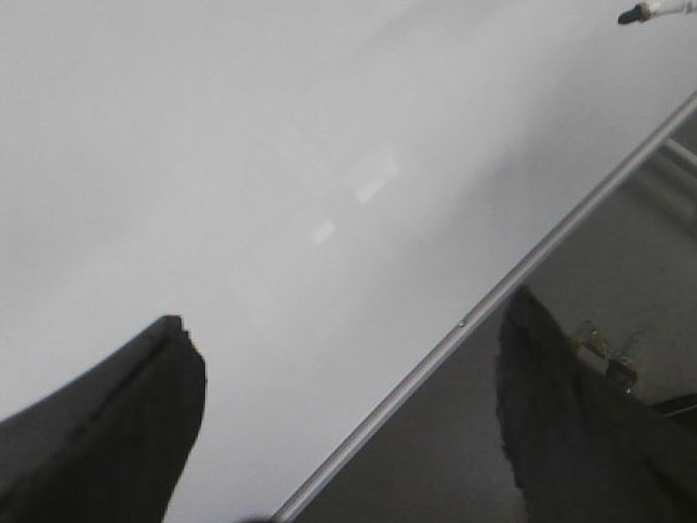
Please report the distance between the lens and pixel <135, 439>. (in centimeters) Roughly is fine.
9 centimeters
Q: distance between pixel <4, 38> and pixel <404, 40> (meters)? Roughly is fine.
0.20 meters
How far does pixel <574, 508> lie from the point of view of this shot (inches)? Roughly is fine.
3 inches
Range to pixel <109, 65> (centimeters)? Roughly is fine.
27 centimeters
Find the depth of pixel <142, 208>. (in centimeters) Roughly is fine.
31 centimeters
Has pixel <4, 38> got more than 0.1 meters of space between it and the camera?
yes
